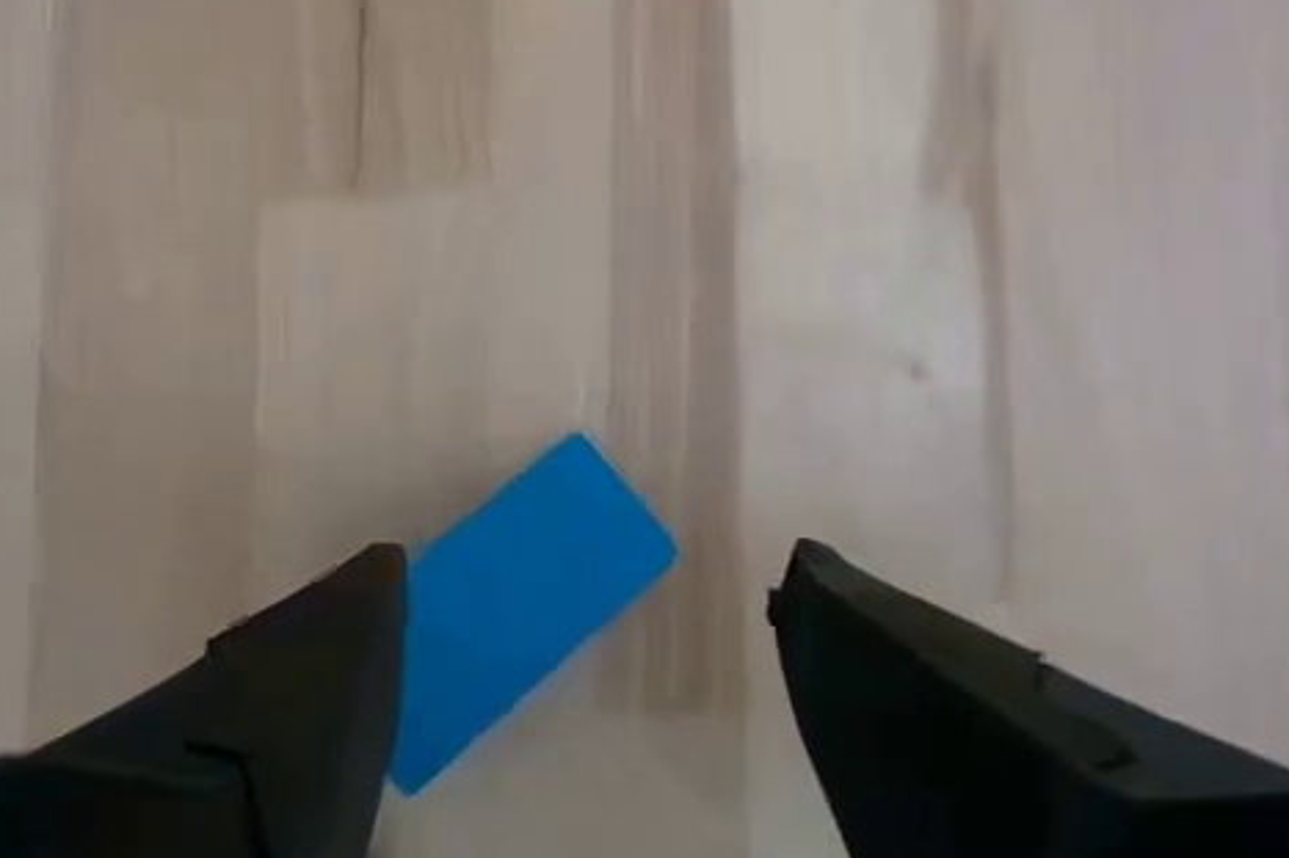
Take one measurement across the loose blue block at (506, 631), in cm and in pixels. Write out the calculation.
Real span ≈ 3.1 cm
Endpoints: (429, 544), (548, 678)
Span in pixels = sqrt((548 - 429)^2 + (678 - 544)^2) = 179 px
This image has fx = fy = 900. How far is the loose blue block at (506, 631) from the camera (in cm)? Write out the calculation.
Depth = focal length * real span / span in pixels = 900 * 3.1 / 179 = 15.6 cm
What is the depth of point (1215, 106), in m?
0.159
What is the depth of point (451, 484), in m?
0.169
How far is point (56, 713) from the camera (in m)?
0.174
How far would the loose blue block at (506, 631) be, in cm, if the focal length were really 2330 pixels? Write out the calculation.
Depth = focal length * real span / span in pixels = 2330 * 3.1 / 179 = 40.4 cm
